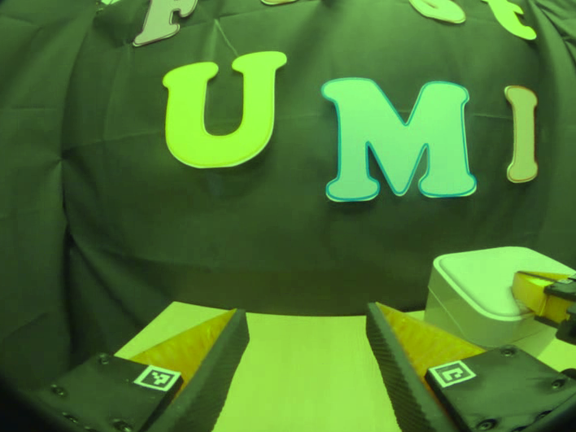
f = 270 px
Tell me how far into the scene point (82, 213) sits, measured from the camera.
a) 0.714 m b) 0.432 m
a) 0.714 m
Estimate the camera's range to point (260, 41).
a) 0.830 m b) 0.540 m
b) 0.540 m
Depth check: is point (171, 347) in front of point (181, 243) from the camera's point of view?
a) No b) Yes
b) Yes
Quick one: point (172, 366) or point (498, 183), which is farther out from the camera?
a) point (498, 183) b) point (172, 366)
a) point (498, 183)
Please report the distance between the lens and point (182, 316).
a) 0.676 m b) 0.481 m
a) 0.676 m
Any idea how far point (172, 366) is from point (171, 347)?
0.016 m
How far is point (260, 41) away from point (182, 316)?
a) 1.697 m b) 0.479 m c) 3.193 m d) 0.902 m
d) 0.902 m
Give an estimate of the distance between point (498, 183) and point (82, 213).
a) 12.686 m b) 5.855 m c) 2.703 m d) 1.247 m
d) 1.247 m
